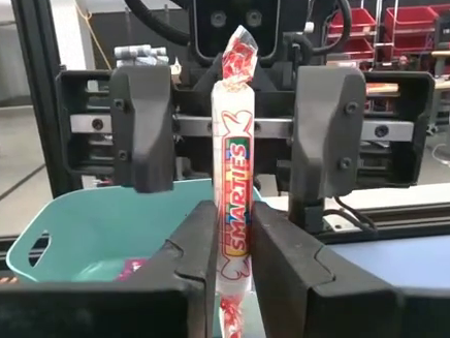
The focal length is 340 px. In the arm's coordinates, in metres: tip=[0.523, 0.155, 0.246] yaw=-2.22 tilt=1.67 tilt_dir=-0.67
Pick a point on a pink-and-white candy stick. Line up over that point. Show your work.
Pink-and-white candy stick: pixel (234, 145)
Spot straight below the gripper: (237, 212)
Offset right in the picture: about 0.001 m
Offset up in the picture: about -0.006 m (measured in the arm's xy plane; from this camera angle, the point appears above the landing spot)
Picture right, in the arm's axes = (cos(yaw), sin(yaw)) = (cos(-2.22), sin(-2.22)) = (-0.605, -0.797)
Picture up, in the arm's axes = (-sin(yaw), cos(yaw)) = (0.797, -0.605)
Move = offset right * picture right + offset up * picture up = 0.001 * (-0.605, -0.797) + (-0.006) * (0.797, -0.605) = (-0.005, 0.003) m
New position = tip + move = (0.523, 0.155) + (-0.005, 0.003) = (0.518, 0.158) m
Distance to move = sqrt((-0.005)^2 + 0.003^2) = 0.006 m
Lined up before the move (within 0.02 m)? 0.006 < 0.02, so yes
